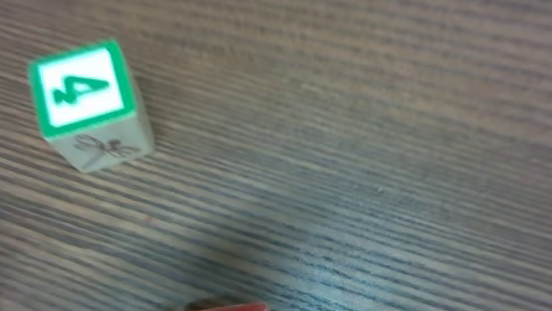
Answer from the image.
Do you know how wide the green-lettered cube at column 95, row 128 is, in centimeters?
3.2 cm
